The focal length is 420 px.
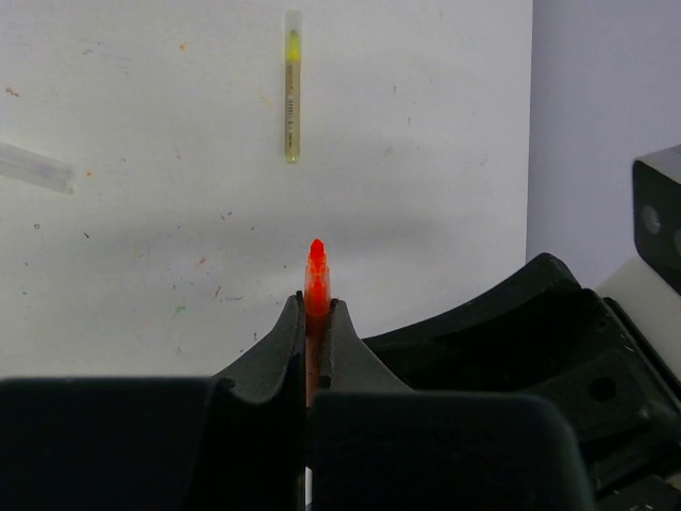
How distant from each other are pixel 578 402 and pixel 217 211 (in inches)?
10.51

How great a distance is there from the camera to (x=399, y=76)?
426 mm

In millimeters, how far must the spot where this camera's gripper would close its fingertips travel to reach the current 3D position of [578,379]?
83

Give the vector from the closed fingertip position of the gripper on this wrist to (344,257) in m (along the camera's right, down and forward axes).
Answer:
(0.011, -0.019, 0.251)

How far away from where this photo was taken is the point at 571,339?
0.147 metres

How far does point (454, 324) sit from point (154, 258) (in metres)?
0.216

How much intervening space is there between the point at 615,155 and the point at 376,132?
1.222 ft

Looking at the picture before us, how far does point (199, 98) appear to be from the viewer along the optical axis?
0.299 metres

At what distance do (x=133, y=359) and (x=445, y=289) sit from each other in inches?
13.92

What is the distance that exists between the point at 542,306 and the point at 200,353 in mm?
251

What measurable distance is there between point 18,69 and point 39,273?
116 millimetres

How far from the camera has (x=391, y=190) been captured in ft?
1.421

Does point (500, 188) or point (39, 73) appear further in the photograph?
point (500, 188)

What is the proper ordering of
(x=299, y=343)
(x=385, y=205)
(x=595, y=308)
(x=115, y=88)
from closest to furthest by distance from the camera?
(x=299, y=343)
(x=595, y=308)
(x=115, y=88)
(x=385, y=205)

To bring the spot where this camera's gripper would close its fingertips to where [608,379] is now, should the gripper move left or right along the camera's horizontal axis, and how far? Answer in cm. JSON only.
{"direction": "right", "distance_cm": 8.1}

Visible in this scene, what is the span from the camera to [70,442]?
0.031 m

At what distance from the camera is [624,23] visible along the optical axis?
0.539 meters

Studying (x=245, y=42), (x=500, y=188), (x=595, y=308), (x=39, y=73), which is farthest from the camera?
(x=500, y=188)

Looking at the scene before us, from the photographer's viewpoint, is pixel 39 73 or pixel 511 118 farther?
pixel 511 118

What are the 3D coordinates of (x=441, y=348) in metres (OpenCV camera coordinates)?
(0.040, 0.035, 0.162)

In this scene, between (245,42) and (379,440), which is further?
(245,42)

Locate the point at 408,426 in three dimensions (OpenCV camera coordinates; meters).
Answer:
(0.005, 0.013, 0.033)

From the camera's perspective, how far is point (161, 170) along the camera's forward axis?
287 millimetres

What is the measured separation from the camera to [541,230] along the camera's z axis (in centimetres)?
64.9

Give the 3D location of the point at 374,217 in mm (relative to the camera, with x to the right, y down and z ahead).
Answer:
(35, -41, 421)

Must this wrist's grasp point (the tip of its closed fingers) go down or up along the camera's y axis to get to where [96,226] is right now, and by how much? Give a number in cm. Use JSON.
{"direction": "up", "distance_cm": 3.8}

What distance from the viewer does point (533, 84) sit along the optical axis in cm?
63.0
